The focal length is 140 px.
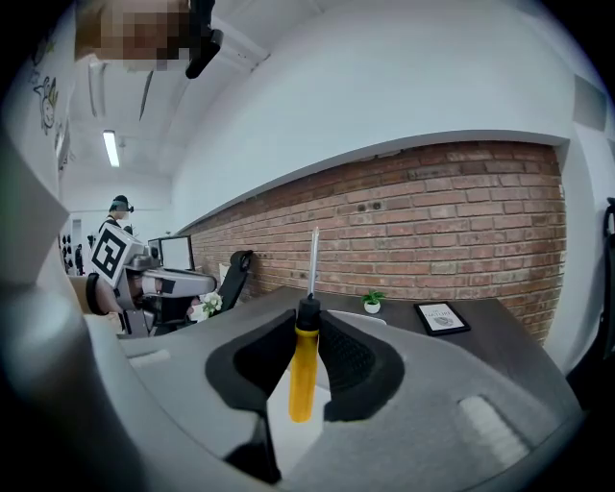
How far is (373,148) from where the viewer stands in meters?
0.489

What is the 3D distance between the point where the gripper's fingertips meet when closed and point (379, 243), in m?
0.611

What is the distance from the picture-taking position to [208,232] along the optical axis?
5.569 feet

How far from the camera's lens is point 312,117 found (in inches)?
23.08

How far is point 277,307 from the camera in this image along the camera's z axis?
0.658m

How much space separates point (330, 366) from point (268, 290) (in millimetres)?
1084

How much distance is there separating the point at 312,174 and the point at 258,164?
356mm

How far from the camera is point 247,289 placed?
1250mm

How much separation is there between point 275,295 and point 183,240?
1.505m

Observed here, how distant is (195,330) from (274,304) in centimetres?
38.4

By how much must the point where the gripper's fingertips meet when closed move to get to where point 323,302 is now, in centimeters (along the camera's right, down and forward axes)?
(8.2, 24.4, 57.0)

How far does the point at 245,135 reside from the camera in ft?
2.930

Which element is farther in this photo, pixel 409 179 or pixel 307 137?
pixel 307 137

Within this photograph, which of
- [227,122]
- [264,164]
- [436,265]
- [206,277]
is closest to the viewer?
[206,277]

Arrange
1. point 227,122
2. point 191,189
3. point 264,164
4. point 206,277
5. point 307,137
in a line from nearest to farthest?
1. point 206,277
2. point 307,137
3. point 264,164
4. point 227,122
5. point 191,189

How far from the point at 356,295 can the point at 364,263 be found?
17.3 centimetres

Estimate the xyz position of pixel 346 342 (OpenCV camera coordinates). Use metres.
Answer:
(0.022, 0.058, 0.072)

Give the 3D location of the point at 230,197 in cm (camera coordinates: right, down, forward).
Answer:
(-62.0, -35.3, 104.6)

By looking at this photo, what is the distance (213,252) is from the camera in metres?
1.637

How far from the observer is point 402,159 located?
1.699 ft

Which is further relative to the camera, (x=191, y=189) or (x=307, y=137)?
(x=191, y=189)

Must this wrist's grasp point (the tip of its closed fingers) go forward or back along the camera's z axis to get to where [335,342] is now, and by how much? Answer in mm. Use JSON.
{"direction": "back", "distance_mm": 26}

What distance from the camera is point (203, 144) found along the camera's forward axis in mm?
1433

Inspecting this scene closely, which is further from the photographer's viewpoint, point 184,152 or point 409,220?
point 184,152

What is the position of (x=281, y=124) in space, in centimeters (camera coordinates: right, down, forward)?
(-15.6, -68.2, 69.8)

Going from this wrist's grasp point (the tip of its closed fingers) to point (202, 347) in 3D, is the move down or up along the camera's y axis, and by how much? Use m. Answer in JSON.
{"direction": "down", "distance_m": 0.304}

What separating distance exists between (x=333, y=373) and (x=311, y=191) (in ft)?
2.618
